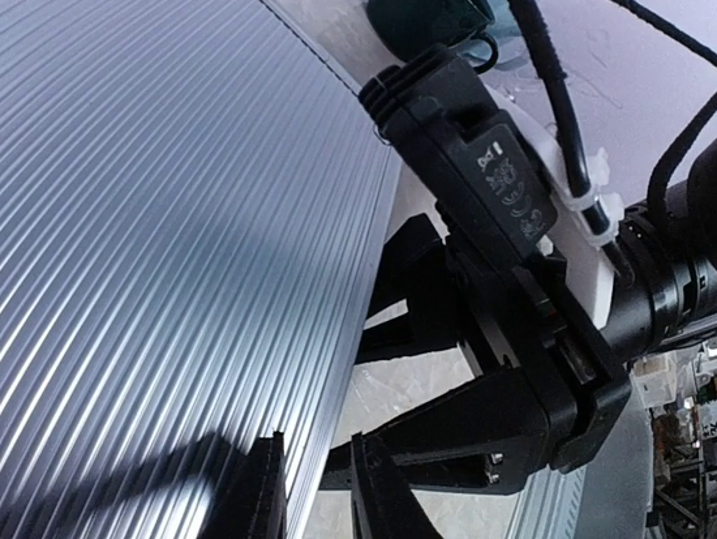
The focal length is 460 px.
Operator: In order to align with the dark mug at <430, 4>, should the arm translate left or right?
Robot: right
Operator: How far must the jaws travel forward to reach the level of the dark mug at <430, 4>? Report lengths in cm. Round it.
Robot: around 32 centimetres
Operator: From the end effector's own viewpoint, up or down to point at the dark mug at <430, 4>?
Robot: up
